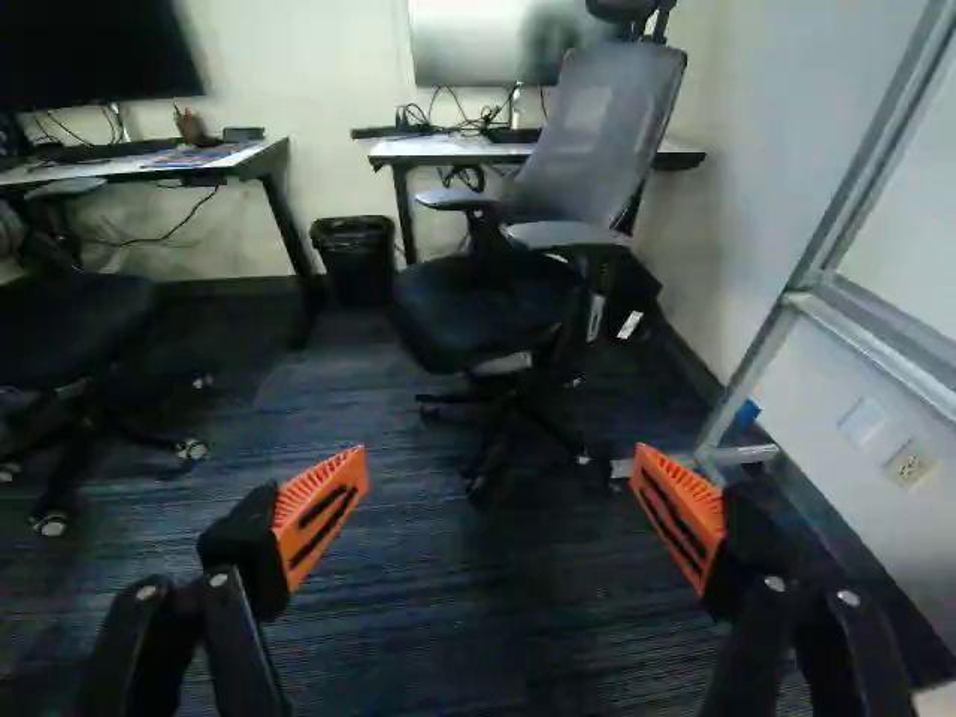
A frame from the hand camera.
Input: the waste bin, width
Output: 1.1 feet
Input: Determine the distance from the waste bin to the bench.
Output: 2.4 feet
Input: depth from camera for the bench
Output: 4.3 feet
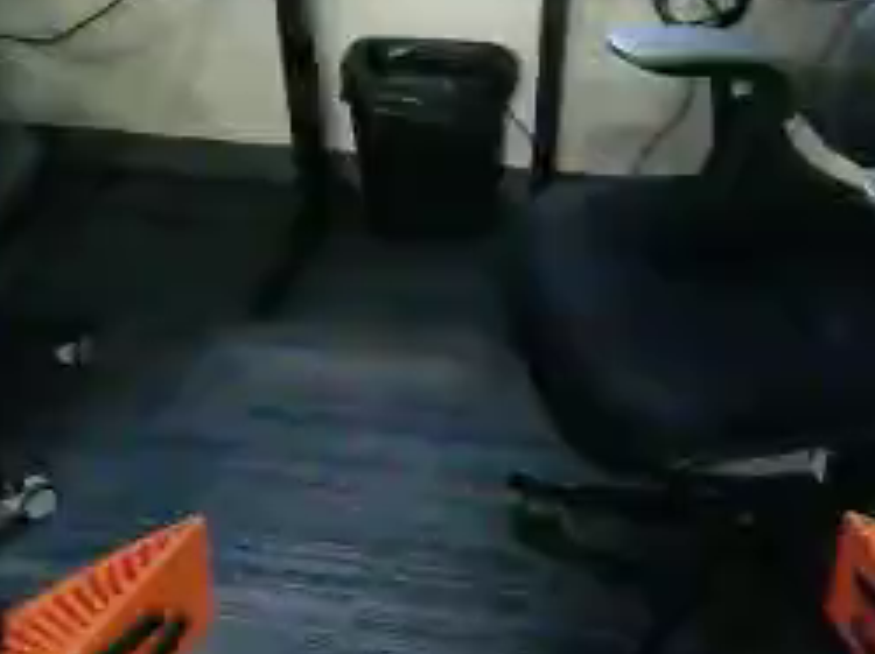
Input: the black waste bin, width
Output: 1.1 feet
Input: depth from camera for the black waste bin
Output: 6.0 feet
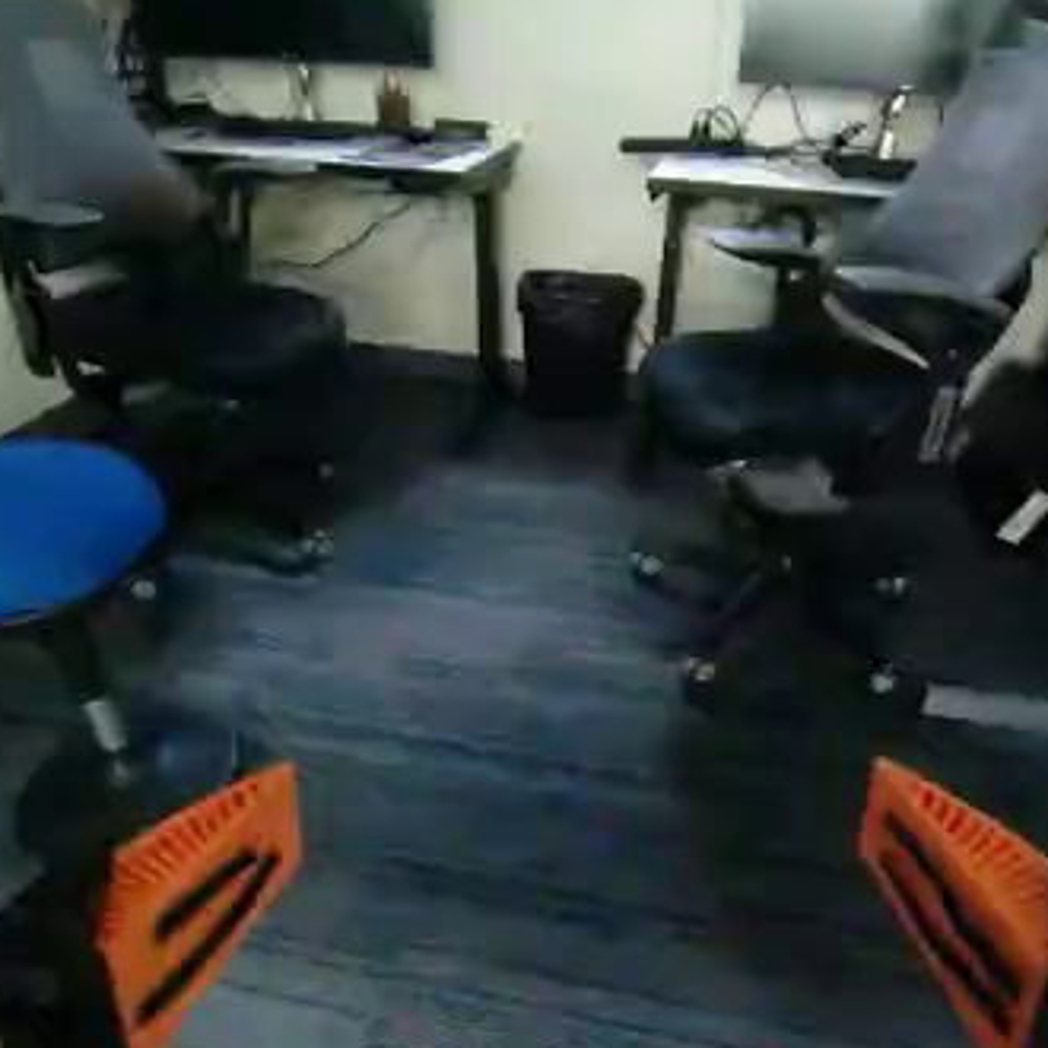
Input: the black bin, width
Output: 1.1 feet
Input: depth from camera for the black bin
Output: 7.6 feet
